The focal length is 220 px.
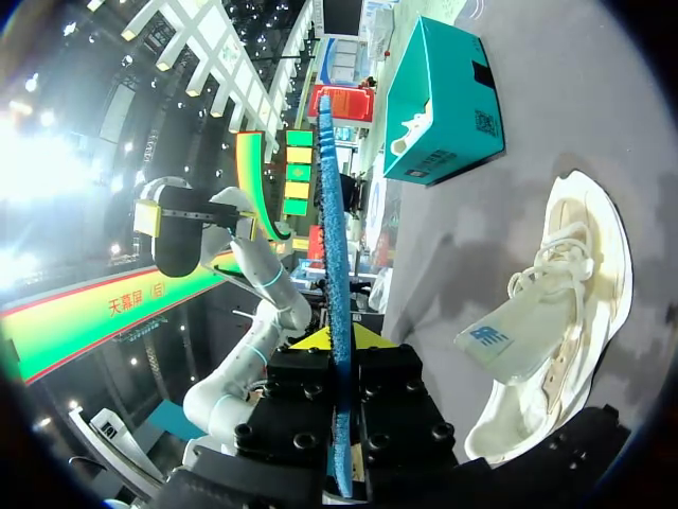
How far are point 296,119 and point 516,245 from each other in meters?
8.884

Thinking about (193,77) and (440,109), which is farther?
(193,77)

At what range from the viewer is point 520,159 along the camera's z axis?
240mm

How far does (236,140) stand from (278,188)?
7.771ft

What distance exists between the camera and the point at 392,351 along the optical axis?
79 mm

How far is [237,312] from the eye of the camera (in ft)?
22.627

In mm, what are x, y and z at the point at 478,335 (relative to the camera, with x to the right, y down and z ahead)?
(86, 59, 116)

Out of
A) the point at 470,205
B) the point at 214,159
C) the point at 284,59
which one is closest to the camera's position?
the point at 470,205

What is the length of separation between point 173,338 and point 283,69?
1023.8cm

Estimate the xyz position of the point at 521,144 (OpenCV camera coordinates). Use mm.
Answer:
(266, -148, 233)

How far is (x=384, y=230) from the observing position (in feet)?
13.725

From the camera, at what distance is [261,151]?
6.839 m

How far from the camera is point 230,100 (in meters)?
5.816

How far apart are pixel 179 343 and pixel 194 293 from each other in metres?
1.688

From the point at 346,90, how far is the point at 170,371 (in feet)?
34.328

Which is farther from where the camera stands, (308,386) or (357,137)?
(357,137)

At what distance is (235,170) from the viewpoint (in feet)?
23.387

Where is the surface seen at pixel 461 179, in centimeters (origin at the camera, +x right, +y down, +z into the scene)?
(25.6, -13.9, 42.9)

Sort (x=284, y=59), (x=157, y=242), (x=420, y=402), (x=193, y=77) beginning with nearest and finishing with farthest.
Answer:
(x=420, y=402) → (x=157, y=242) → (x=193, y=77) → (x=284, y=59)

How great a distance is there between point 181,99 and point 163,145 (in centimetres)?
144.3

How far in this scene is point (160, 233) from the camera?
196 mm

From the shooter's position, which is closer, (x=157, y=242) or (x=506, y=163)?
(x=157, y=242)

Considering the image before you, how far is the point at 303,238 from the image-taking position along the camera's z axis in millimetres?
7853
